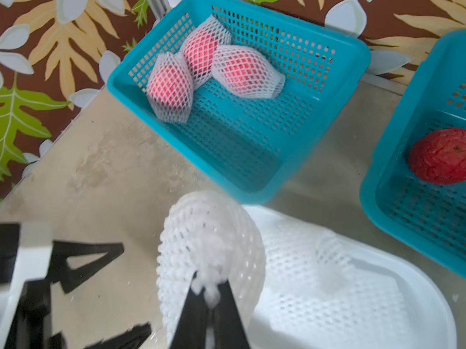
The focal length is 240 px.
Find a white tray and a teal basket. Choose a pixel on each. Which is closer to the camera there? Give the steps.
White tray: at (430, 346), depth ~ 23.8 cm
Teal basket: at (247, 141), depth ~ 42.2 cm
Compare the depths: 23.8 < 42.2
Closer: white tray
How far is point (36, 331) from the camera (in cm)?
20.3
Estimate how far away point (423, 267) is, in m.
0.292
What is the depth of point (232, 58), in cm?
41.4
